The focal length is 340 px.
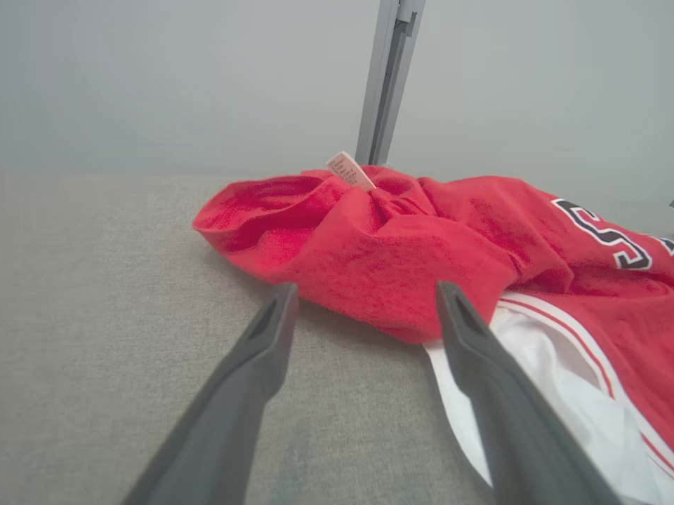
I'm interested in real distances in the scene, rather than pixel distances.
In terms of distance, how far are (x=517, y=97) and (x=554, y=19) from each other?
0.135m

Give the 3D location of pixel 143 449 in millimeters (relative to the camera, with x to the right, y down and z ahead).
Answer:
(-81, 83, 146)

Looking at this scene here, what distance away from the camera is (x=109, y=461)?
142 mm

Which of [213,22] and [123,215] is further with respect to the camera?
[213,22]

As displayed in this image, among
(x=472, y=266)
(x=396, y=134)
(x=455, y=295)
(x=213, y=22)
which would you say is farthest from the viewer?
(x=396, y=134)

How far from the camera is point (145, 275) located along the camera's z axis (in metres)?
0.222

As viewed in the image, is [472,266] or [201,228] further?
[201,228]

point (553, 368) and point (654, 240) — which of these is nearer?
point (553, 368)

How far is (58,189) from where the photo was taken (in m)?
0.295

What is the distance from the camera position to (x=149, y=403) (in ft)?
0.529

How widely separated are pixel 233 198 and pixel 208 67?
415 mm

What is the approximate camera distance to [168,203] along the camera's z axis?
0.295 meters

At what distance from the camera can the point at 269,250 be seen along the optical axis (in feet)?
0.648

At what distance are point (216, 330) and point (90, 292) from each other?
0.078m

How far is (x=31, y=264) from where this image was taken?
222 mm

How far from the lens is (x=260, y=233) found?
0.205 metres

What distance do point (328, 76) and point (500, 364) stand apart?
0.595 m

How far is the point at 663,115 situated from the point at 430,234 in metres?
0.967

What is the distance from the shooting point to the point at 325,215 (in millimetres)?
200

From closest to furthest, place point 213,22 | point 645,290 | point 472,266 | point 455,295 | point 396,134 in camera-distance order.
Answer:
point 455,295, point 472,266, point 645,290, point 213,22, point 396,134

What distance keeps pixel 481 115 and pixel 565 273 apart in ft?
1.912

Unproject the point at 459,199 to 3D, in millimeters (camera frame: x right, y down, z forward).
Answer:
(69, -30, 188)

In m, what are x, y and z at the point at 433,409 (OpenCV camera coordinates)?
(0.050, 0.082, 0.170)
